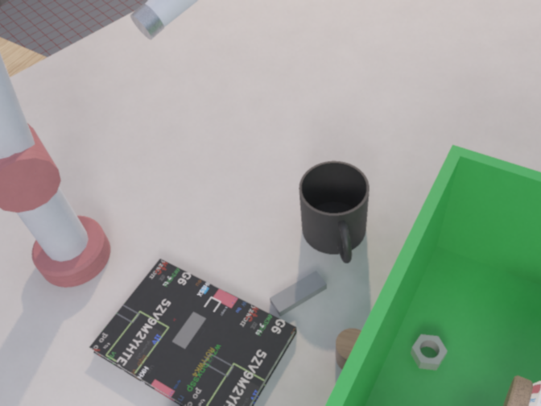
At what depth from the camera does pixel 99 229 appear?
0.736 meters

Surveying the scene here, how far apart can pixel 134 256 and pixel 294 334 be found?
0.237m

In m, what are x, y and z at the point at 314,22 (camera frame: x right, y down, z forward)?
(0.078, -0.319, 1.018)

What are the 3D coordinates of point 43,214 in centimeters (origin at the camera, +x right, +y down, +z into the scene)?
(-25.1, 1.3, 64.0)

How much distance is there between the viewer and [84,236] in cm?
71.6

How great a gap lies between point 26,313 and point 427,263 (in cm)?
49.0

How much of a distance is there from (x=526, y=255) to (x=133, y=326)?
456 millimetres

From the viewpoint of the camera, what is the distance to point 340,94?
0.900 metres

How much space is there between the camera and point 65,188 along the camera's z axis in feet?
2.726

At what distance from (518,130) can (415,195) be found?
0.638ft

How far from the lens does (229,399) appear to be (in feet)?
1.996

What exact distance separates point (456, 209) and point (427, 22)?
47.6 centimetres

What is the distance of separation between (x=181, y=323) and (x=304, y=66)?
1.600 ft

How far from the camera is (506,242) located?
25.40 inches

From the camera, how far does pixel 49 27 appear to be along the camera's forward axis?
2542mm

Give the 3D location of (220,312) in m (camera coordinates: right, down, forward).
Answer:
(-0.058, 0.128, 0.671)

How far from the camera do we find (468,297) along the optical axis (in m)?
0.669

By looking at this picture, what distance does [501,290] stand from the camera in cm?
67.1
